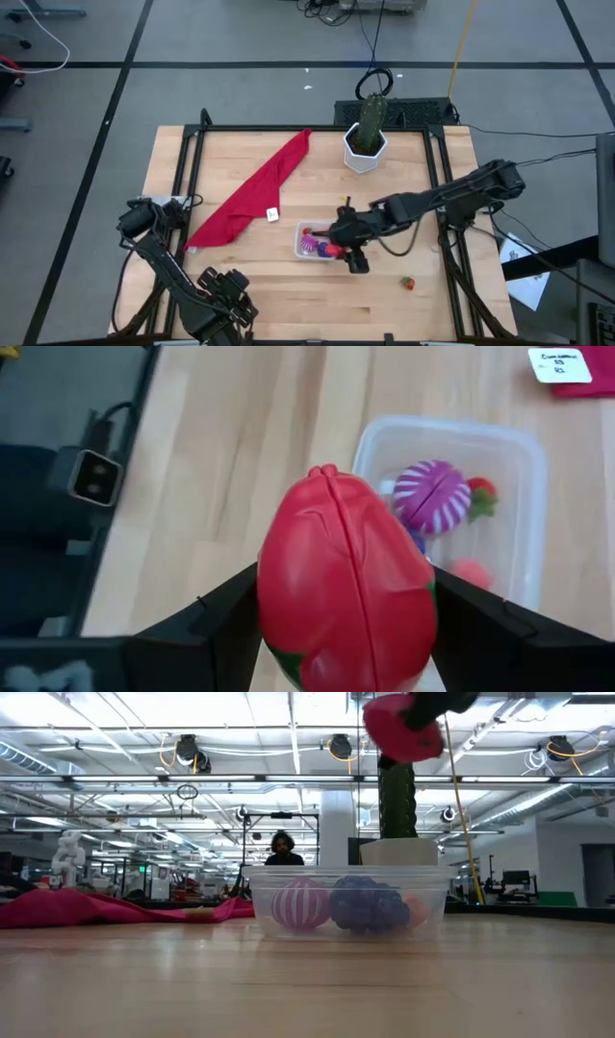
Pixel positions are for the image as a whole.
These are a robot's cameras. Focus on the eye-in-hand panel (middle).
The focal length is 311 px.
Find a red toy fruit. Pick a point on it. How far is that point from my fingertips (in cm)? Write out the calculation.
Where the fingertips would meet: at (338, 573), depth ≈ 10.9 cm
Red toy fruit: at (343, 581), depth ≈ 7.2 cm
Forward = object depth - fingertip depth = 7.2 - 10.9 = -3.7 cm
Right of the fingertips ≈ -0.2 cm
Down from the fingertips ≈ -0.4 cm
Straight-line distance = √(forward² + right² + down²) = √((-3.7)² + (-0.2)² + (-0.4)²) = 3.7 cm
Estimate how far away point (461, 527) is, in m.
0.248
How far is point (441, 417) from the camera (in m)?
0.271
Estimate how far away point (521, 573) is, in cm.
23.3
